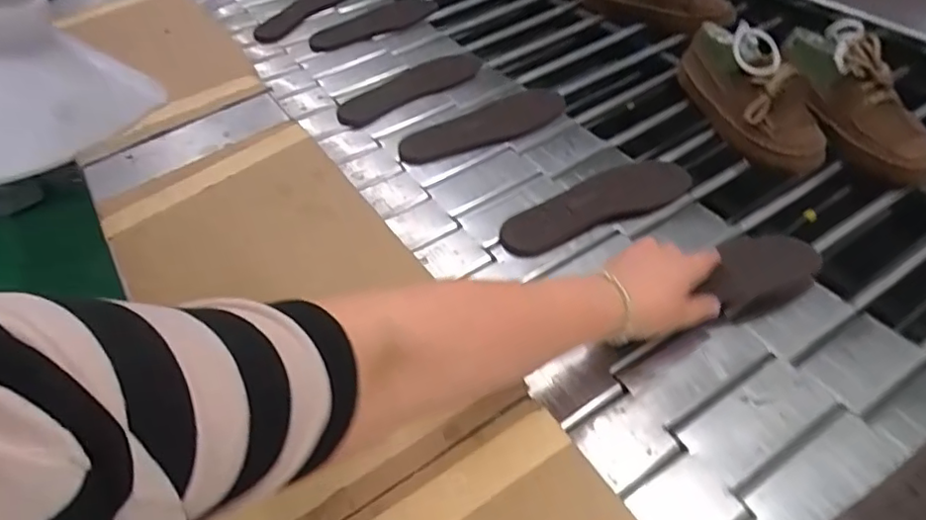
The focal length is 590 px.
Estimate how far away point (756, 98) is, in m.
0.661
